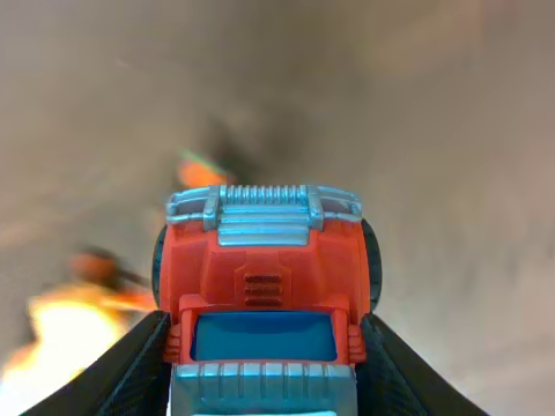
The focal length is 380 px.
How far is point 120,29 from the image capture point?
287 millimetres

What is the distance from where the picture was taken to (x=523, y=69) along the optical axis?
28.0 cm

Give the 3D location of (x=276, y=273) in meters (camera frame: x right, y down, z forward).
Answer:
(0.000, 0.015, 0.086)

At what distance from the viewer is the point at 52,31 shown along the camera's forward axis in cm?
28.8

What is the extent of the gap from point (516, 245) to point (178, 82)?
27.8 centimetres

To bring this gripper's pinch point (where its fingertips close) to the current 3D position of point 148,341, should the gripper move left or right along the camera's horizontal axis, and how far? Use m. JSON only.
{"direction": "left", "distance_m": 0.024}

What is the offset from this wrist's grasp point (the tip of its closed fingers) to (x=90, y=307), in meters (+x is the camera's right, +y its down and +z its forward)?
(-0.123, 0.034, 0.155)

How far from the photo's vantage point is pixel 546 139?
0.278 metres

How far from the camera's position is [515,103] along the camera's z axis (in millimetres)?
279

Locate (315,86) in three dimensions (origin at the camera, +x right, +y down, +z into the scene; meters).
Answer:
(0.028, -0.092, 0.282)

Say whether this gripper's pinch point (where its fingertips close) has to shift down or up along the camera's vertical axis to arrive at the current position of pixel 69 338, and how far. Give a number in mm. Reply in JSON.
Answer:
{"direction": "down", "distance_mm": 54}

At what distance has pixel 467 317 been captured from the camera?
0.277 metres

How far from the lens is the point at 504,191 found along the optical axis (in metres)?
0.278

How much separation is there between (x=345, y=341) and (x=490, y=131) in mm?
257

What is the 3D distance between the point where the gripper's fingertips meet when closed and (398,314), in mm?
210

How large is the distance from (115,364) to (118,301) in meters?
0.218

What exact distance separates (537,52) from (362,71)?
12.7 centimetres

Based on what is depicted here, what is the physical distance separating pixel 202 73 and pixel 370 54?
12.7cm

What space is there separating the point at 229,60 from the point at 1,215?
0.713ft

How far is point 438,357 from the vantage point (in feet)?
0.908

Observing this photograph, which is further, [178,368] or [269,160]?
[269,160]

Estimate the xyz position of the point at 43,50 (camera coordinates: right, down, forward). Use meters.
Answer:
(-0.187, -0.126, 0.287)

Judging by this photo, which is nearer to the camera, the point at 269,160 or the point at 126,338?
the point at 126,338

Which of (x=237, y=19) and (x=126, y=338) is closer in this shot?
(x=126, y=338)

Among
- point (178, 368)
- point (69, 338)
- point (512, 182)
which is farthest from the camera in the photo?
point (512, 182)

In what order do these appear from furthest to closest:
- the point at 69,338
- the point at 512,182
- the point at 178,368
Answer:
the point at 512,182
the point at 69,338
the point at 178,368

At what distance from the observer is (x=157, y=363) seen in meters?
0.086
